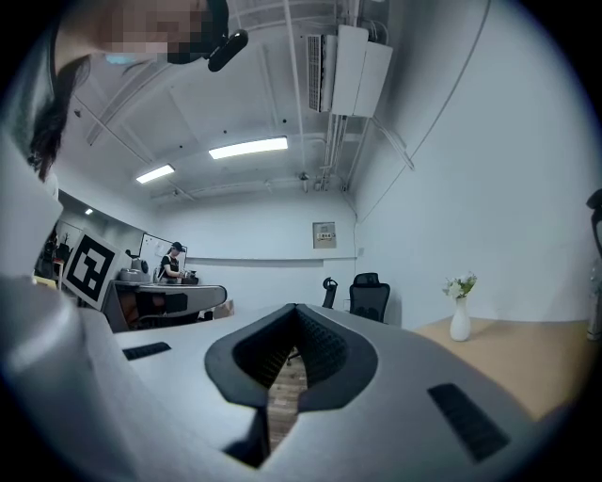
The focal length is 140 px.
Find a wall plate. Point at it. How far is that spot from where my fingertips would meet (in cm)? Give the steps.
Where the fingertips would meet: at (288, 302), depth ~ 10.7 cm
Wall plate: at (324, 234), depth ~ 284.8 cm
Forward = object depth - fingertip depth = 284.8 - 10.7 = 274.1 cm
Right of the fingertips ~ 57.1 cm
Down from the fingertips ~ -8.1 cm
Distance = sqrt(forward**2 + right**2 + down**2) = sqrt(274.1**2 + 57.1**2 + (-8.1)**2) = 280.1 cm
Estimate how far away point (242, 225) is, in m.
3.033
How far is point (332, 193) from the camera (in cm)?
308.0
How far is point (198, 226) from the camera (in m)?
3.140
